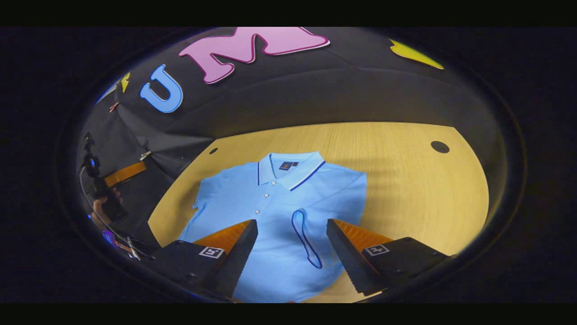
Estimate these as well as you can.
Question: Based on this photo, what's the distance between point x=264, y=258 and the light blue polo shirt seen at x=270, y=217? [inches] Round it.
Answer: approximately 4in

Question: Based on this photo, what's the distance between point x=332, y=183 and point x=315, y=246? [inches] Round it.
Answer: approximately 6in

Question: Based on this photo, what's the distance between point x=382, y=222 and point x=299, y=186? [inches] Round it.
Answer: approximately 7in

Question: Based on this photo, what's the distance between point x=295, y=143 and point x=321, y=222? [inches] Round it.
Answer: approximately 12in

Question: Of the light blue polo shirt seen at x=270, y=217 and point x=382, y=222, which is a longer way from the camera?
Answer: the light blue polo shirt seen at x=270, y=217

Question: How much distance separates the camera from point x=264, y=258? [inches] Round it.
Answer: approximately 8in

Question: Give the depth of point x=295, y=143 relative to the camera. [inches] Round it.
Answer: approximately 17in

